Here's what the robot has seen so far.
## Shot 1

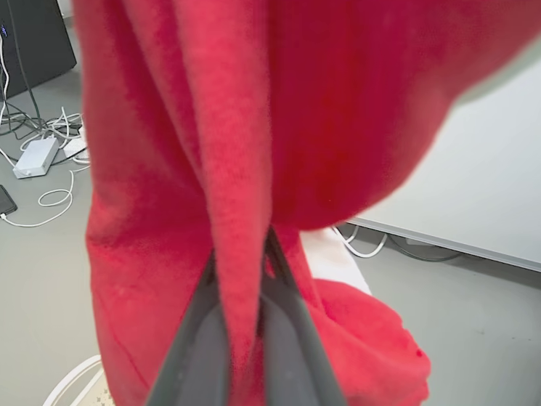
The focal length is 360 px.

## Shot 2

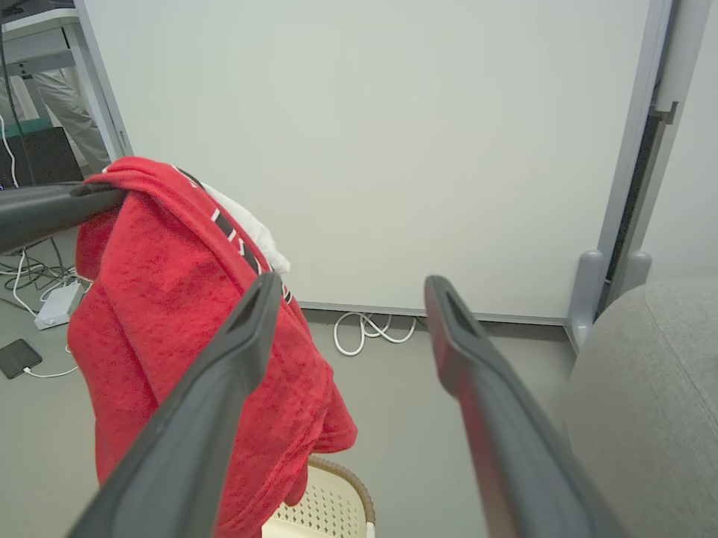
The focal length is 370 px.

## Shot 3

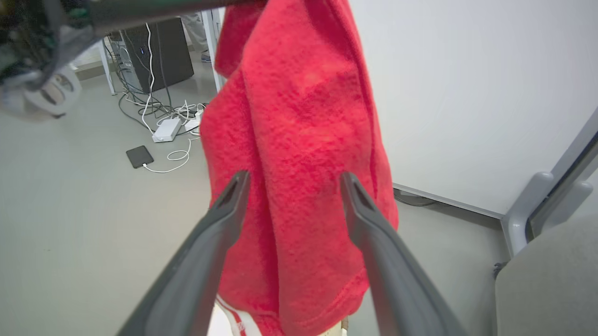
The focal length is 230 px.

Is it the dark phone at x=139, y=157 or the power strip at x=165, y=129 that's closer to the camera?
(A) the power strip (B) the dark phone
B
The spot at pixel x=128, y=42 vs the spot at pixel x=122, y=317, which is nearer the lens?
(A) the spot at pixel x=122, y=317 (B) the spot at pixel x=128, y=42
A
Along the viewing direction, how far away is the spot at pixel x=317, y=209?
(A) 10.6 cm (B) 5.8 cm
A
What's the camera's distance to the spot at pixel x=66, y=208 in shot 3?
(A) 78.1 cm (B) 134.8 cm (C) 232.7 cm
A
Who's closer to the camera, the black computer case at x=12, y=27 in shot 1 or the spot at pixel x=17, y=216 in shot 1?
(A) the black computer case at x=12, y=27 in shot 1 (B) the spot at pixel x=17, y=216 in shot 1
B
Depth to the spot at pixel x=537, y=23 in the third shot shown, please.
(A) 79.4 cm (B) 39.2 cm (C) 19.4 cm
B
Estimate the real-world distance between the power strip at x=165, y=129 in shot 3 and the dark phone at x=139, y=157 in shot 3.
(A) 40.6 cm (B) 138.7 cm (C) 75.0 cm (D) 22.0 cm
D
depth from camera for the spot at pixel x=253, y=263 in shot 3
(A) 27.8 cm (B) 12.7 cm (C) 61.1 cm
B
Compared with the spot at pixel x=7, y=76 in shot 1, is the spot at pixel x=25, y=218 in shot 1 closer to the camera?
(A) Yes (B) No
A
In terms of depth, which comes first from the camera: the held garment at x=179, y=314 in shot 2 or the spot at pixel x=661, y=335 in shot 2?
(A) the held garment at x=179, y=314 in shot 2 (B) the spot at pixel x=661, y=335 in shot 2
A
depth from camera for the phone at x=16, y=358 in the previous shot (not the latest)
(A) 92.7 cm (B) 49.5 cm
A
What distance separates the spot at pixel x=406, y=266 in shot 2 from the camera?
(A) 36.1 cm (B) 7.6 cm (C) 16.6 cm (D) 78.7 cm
D
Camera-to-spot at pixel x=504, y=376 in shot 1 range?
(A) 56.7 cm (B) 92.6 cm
A
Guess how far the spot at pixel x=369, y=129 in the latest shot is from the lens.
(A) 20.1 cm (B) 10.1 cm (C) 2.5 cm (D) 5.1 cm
B
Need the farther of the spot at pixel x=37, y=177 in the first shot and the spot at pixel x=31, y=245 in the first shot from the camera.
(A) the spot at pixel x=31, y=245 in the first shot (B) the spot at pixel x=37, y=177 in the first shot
B
